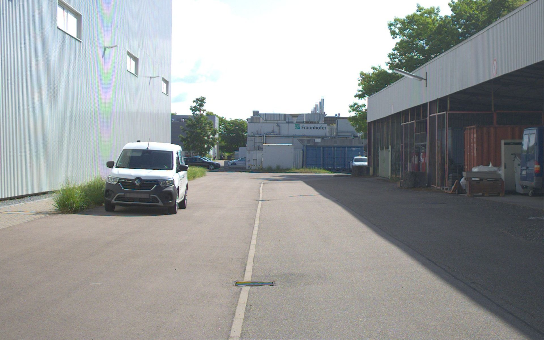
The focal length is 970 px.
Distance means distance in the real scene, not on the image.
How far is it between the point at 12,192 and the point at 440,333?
64.7ft

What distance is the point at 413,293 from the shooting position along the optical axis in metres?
10.7

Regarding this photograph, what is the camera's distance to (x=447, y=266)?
13.2 metres

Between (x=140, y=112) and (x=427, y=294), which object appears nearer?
(x=427, y=294)

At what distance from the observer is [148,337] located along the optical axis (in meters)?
8.29

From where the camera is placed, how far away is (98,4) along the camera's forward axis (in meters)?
38.2

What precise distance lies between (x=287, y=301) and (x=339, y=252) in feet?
16.2

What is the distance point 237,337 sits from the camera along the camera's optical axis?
8.53m

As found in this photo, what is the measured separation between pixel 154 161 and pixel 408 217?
7.15 metres

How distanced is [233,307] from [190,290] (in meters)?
1.13

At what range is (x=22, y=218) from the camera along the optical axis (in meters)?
20.8

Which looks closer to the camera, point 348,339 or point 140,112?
point 348,339

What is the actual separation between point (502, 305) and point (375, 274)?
299 centimetres

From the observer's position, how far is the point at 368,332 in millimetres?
8539

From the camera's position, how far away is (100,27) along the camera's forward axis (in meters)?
38.7

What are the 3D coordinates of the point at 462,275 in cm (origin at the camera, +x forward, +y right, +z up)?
(1209, 239, -135)

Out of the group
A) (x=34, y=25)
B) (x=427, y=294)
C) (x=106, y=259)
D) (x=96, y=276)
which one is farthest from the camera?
(x=34, y=25)

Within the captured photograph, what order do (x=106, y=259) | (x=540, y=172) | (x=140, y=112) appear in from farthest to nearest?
(x=140, y=112) > (x=540, y=172) > (x=106, y=259)

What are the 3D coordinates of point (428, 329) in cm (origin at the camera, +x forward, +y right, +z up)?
(856, 139, -143)

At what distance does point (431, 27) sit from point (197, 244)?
61875mm

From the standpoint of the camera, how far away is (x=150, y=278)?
40.0ft

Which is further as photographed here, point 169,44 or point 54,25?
point 169,44

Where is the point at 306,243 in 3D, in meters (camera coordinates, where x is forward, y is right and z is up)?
(17.29, 0.64, -1.36)
